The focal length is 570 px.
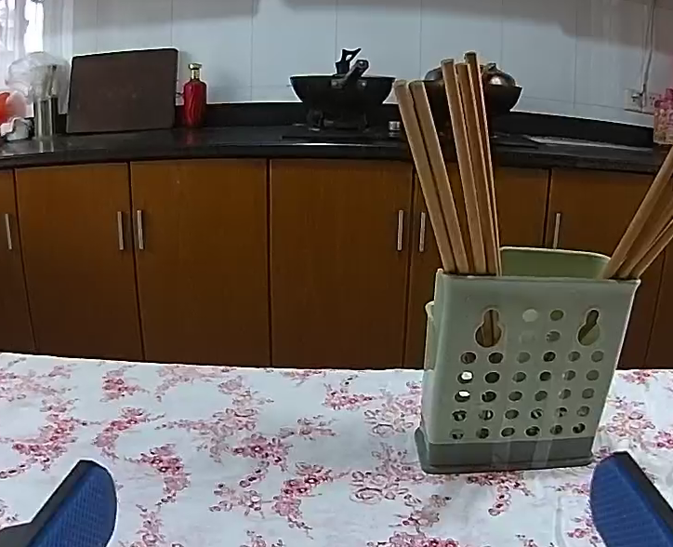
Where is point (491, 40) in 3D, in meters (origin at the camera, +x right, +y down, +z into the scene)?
(0.551, -0.845, 1.899)

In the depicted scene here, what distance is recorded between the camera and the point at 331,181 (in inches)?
58.00

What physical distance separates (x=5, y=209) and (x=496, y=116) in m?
1.508

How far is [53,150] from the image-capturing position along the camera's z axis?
1500mm

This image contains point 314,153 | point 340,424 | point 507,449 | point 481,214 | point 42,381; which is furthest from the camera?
point 314,153

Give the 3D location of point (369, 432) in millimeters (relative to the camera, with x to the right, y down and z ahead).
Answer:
(24, 119, 419)

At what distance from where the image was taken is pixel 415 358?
5.339 ft

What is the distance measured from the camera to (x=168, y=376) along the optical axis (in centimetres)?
48.4

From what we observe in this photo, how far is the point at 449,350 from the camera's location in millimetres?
343

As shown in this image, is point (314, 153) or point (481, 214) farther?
point (314, 153)

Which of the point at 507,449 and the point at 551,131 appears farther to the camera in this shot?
the point at 551,131

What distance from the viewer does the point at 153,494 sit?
337 mm

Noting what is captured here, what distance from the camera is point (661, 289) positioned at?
5.120ft

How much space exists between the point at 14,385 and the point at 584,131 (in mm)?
2054

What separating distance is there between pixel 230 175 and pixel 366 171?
35.2cm

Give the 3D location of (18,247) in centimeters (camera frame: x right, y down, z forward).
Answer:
(-94.0, -8.3, 150.9)

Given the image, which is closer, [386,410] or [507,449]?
[507,449]

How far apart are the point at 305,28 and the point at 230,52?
0.275 meters

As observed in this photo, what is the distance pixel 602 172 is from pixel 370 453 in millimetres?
1357

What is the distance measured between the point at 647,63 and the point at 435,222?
2127mm

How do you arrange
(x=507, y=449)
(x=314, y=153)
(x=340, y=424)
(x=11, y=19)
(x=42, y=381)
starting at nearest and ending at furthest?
(x=507, y=449)
(x=340, y=424)
(x=42, y=381)
(x=314, y=153)
(x=11, y=19)

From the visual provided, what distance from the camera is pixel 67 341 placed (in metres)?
1.599

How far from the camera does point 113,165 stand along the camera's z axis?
4.758 feet
